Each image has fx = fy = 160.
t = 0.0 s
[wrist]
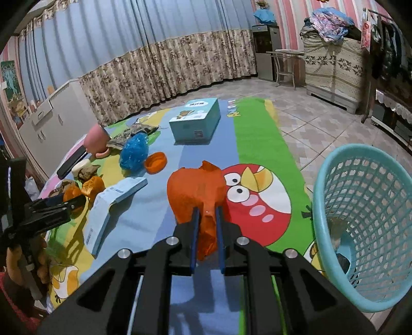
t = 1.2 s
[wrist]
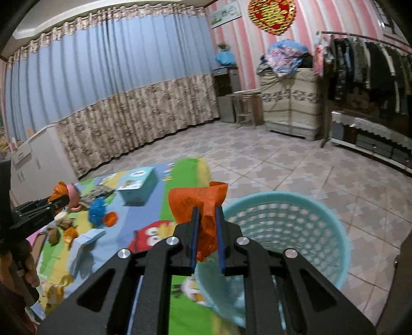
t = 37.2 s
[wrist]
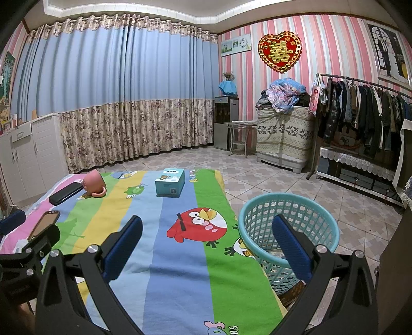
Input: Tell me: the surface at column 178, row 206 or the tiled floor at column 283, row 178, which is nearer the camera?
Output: The surface at column 178, row 206
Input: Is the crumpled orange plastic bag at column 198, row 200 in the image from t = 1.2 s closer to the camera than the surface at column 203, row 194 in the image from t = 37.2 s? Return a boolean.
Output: True
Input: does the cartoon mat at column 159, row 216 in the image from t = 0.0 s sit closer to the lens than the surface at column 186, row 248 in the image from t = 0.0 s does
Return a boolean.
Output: False
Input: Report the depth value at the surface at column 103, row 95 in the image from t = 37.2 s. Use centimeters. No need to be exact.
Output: Approximately 180 centimetres
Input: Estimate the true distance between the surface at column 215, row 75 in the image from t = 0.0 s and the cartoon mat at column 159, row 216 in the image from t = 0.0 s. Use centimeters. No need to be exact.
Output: Approximately 269 centimetres
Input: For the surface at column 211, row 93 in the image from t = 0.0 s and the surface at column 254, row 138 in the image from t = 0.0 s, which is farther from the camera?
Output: The surface at column 211, row 93 in the image from t = 0.0 s
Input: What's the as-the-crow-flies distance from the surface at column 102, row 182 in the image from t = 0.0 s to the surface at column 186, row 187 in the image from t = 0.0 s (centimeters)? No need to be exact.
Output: Approximately 19 centimetres
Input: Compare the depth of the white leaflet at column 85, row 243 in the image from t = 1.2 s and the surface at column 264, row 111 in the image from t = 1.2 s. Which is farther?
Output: The surface at column 264, row 111 in the image from t = 1.2 s
